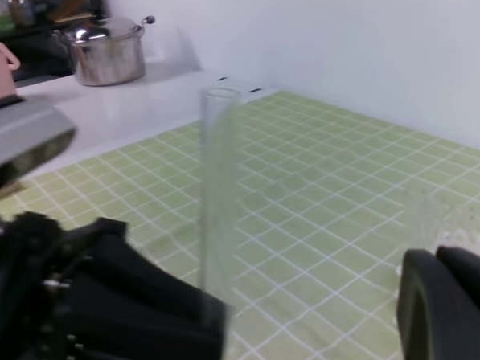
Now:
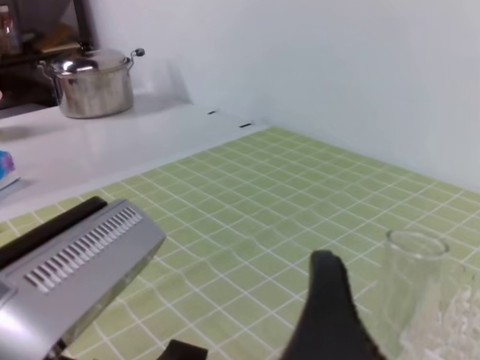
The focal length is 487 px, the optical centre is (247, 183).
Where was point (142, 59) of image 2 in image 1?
[153, 27]
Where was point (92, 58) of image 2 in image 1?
[103, 26]
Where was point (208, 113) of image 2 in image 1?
[218, 79]
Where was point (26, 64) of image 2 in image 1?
[41, 34]
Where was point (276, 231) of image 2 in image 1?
[282, 185]
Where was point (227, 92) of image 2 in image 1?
[236, 58]
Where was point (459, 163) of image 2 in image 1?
[460, 120]
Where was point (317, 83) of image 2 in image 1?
[324, 46]
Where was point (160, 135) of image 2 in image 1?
[172, 100]
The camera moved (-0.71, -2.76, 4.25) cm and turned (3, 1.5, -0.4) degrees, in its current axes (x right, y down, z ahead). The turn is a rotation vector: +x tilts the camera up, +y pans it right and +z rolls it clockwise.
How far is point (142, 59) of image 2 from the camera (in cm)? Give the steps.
Same point in image 1: (153, 27)
Lens distortion: small
Corrected for the turn = (153, 27) rotated by (-3, -1.5, 0.4) degrees = (142, 53)
Parallax in y = 53 − 59 = -6 px, too small to triangulate
Depth by eye ≈ 152.5 cm
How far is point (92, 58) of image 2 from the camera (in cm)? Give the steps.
Same point in image 1: (103, 26)
Lens distortion: small
Corrected for the turn = (103, 26) rotated by (-3, -1.5, 0.4) degrees = (92, 52)
Parallax in y = 52 − 58 = -6 px, too small to triangulate
Depth by eye ≈ 125.2 cm
